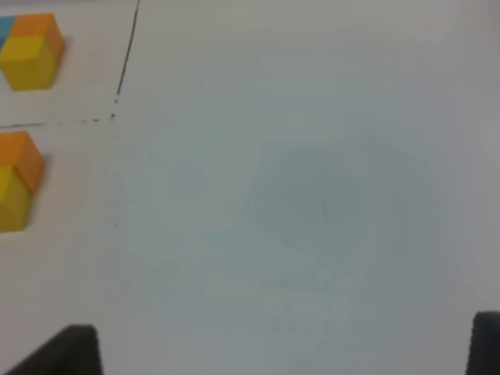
[request] Is the orange cube at column 11, row 153 to the gripper's left or to its right?
[reply] left
[request] How much more forward travel do the fingers need to be level with the orange cube at column 11, row 153 in inches? Number only.
[reply] 13.3
